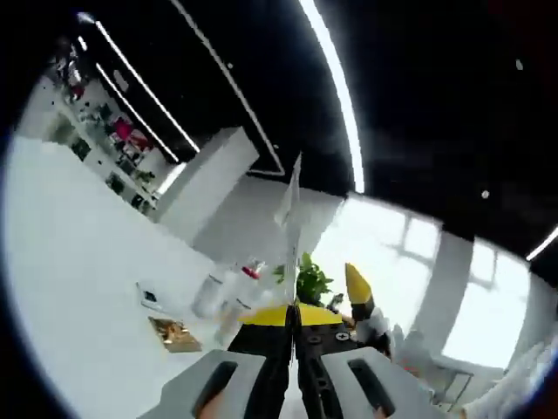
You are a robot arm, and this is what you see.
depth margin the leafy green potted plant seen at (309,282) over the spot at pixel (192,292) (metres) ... 0.6
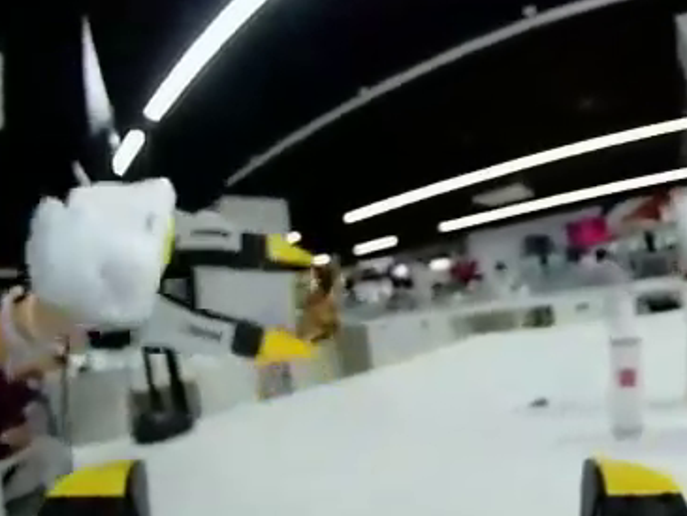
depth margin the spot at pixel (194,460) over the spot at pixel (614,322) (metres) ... 0.1
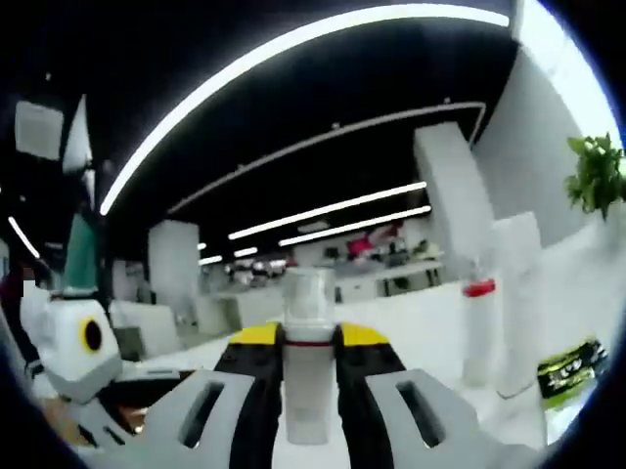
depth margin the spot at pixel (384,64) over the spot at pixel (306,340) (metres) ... 1.5
